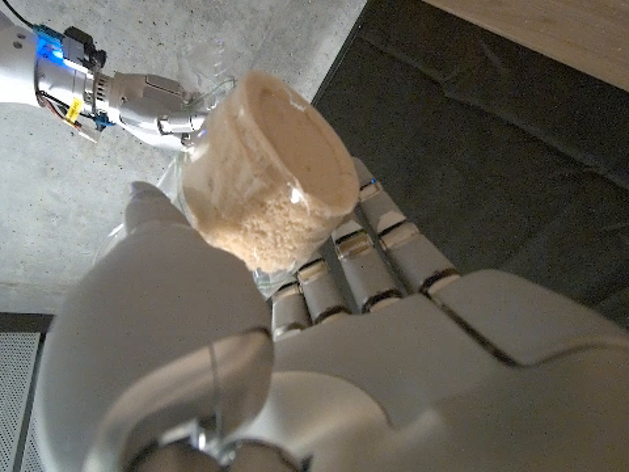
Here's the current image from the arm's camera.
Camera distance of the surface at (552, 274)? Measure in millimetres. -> around 423mm
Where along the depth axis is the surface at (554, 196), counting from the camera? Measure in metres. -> around 0.443m
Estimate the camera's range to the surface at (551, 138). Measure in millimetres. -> around 464mm
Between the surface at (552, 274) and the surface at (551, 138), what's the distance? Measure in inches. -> around 7.2in
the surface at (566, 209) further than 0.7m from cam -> no
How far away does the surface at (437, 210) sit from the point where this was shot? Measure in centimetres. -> around 56.1cm
